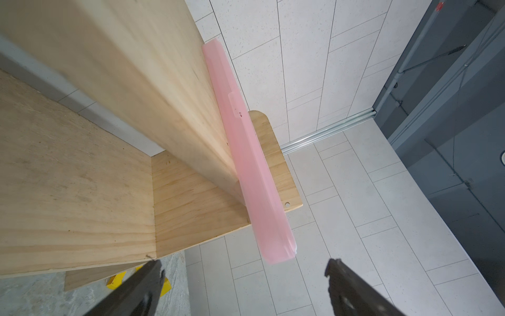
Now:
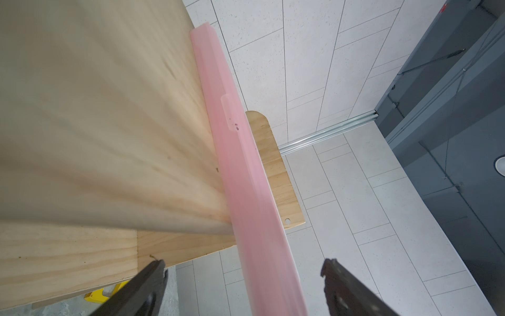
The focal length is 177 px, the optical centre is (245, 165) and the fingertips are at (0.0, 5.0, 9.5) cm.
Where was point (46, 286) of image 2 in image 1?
[88, 255]
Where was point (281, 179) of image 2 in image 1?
[280, 168]
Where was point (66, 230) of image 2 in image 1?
[100, 213]
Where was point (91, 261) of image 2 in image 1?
[119, 240]
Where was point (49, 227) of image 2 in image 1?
[88, 209]
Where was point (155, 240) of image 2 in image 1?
[170, 226]
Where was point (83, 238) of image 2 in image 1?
[113, 221]
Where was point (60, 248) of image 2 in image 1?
[96, 227]
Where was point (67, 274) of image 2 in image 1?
[102, 248]
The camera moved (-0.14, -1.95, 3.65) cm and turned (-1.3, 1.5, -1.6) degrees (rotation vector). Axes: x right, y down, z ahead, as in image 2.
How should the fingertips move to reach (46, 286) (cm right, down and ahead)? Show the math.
Match in image 1: (88, 255)
Lens distortion: small
Without the rotation = (88, 255) rotated by (1.3, -1.5, 1.6) degrees = (79, 248)
Parallax in y = 248 - 286 = -38 px
Pixels from centre = 248 - 165 = 83 px
Depth = (focal length * move down - pixels from centre * move ahead) / parallax = (177 * (-1.95) - 83 * 3.65) / (-38) = (-345.15 - 302.95) / (-38) = -648.1 / (-38) = 17.1 cm
Right of the camera: about -19.4 cm
Down from the camera: about 10.9 cm
Offset = (right, down, depth) - fingertips = (-19.4, 10.9, 17.1) - (0.0, 5.0, 9.5) = (-19.4, 5.9, 7.6) cm
Between the fingers? no
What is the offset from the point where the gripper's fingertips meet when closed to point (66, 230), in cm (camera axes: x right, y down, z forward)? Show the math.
Match in image 1: (100, 213)
Lens distortion: small
Without the rotation = (100, 213) rotated by (1.3, -1.5, 1.6) degrees = (92, 206)
Parallax in x = 92 - 66 = 26 px
Pixels from centre = 92 - 245 = -153 px
Depth = (focal length * move right - pixels from centre * move ahead) / parallax = (177 * (-0.14) - (-153) * 3.65) / 26 = (-24.78 - (-558.45)) / 26 = 533.67 / 26 = 20.5 cm
Right of the camera: about -20.8 cm
Down from the camera: about 7.0 cm
Offset = (right, down, depth) - fingertips = (-20.8, 7.0, 20.5) - (0.0, 5.0, 9.5) = (-20.8, 2.0, 11.0) cm
Between the fingers? no
